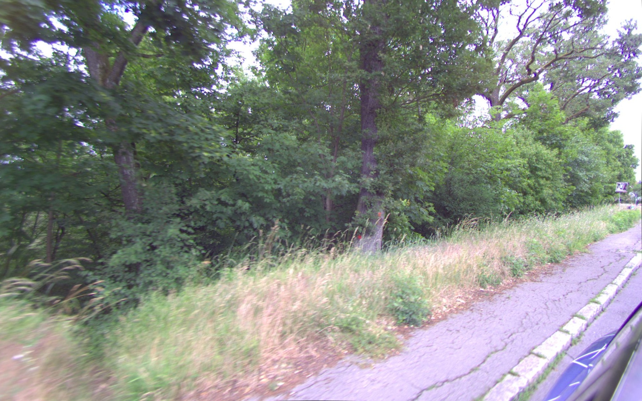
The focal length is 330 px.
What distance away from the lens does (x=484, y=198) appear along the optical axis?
12.0 metres

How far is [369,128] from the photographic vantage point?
879cm

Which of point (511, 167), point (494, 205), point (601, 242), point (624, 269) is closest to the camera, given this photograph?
point (624, 269)

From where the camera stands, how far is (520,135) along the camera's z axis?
16275 millimetres

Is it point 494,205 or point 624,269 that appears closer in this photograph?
point 624,269

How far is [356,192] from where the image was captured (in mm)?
9038

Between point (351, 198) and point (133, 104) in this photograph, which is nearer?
point (133, 104)

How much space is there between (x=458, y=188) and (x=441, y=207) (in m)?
3.06

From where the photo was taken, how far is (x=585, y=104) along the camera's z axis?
81.1ft

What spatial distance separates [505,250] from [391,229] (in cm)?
413

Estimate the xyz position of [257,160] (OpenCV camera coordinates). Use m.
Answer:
(-1.47, -0.86, 8.26)

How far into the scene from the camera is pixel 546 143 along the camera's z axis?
17.1 m

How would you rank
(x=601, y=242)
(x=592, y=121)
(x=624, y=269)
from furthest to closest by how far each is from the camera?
(x=592, y=121)
(x=601, y=242)
(x=624, y=269)

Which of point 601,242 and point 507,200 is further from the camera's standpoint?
point 507,200

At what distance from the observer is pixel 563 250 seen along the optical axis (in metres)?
7.74

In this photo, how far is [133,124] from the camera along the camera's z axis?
458 centimetres

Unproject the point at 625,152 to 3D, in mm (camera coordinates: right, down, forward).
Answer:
(31626, -4393, 33967)

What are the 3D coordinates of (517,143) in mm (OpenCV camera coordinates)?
(9484, -2412, 15723)

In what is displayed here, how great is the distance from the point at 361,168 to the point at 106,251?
6.31 meters

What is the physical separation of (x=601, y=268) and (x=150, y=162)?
9.15 meters

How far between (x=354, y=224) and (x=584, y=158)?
18991 millimetres

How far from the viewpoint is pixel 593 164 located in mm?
23342

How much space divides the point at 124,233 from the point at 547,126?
1953 cm
